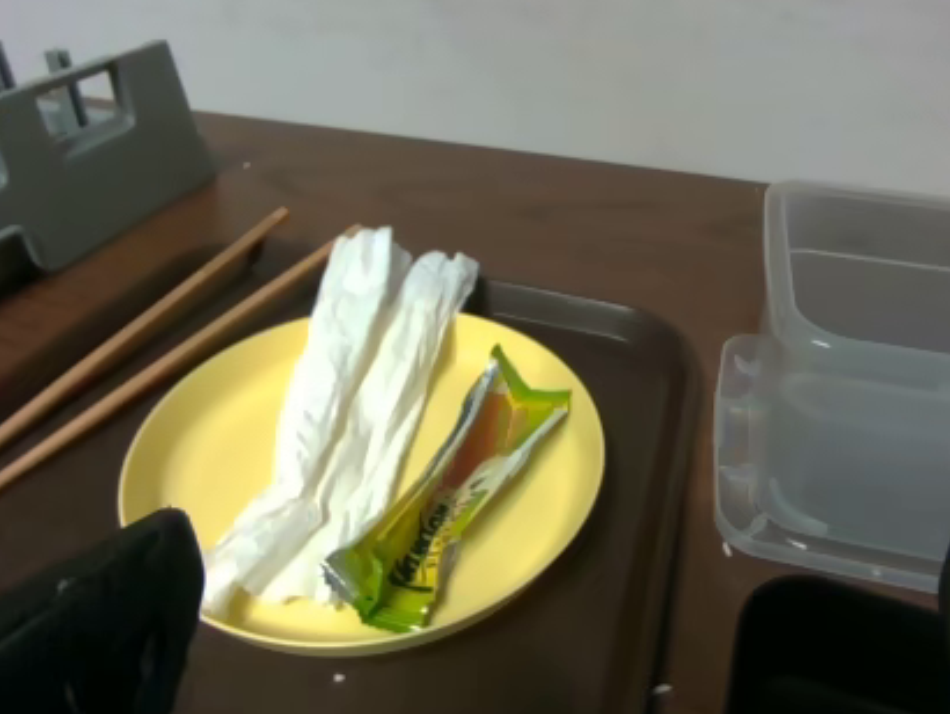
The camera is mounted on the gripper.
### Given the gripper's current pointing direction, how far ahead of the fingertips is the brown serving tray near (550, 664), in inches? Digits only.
4.1

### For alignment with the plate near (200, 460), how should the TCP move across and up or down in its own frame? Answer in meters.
left by 0.147 and down by 0.112

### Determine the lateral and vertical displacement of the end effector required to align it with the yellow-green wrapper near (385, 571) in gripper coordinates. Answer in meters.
left by 0.060 and down by 0.115

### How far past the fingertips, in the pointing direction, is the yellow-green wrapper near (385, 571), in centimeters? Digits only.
12.0

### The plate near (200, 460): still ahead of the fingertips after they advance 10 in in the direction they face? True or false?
False

